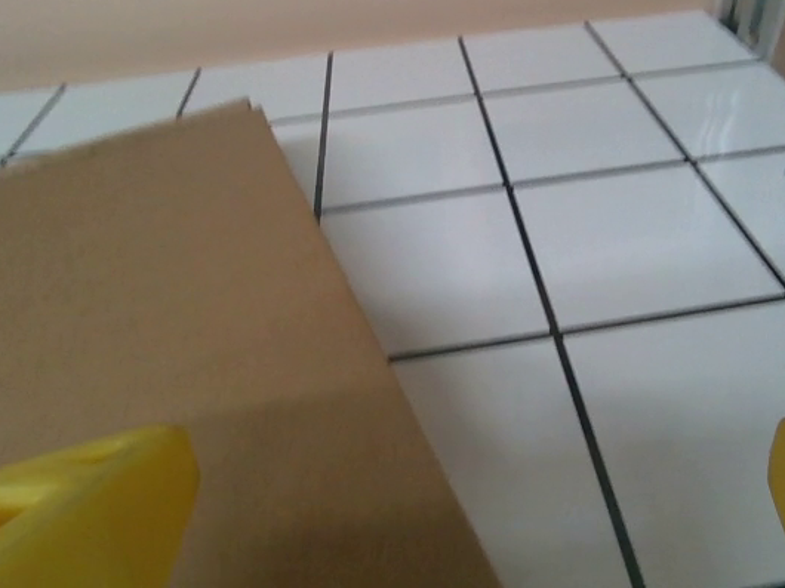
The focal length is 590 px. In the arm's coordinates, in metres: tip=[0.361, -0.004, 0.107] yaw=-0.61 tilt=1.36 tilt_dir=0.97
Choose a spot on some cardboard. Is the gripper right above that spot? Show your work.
Cardboard: pixel (172, 288)
Spot straight below the gripper: (493, 572)
Gap right in the picture ≈ -0.102 m
Gap up in the picture ≈ 0.090 m
Picture right, in the arm's axes = (cos(yaw), sin(yaw)) = (cos(-0.61), sin(-0.61)) = (0.820, -0.573)
Picture up, in the arm's axes = (-sin(yaw), cos(yaw)) = (0.573, 0.820)
Move = gap right × picture right + gap up × picture up = -0.102 × (0.820, -0.573) + 0.090 × (0.573, 0.820) = (-0.032, 0.132) m
New position = tip + move = (0.361, -0.004) + (-0.032, 0.132) = (0.329, 0.128) m
Length of the move = √((-0.032)² + 0.132²) = 0.136 m
Lined up (within 0.02 m)? 0.136 ≥ 0.02, so no
